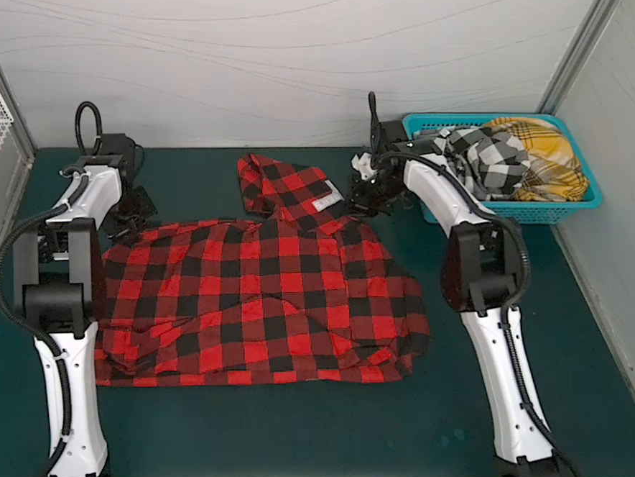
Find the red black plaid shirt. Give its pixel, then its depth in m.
(291, 286), 1.003 m
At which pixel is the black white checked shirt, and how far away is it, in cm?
(499, 157), 107.0 cm
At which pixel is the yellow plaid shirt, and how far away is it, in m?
(555, 173), 1.051 m
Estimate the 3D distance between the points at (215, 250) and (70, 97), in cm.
47.5
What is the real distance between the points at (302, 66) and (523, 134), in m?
0.49
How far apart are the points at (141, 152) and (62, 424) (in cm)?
48.1
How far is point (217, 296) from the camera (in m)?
0.98
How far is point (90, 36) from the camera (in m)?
1.05
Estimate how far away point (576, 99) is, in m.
1.12
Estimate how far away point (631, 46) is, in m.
0.95
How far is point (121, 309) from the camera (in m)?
0.97
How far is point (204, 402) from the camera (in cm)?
86.2
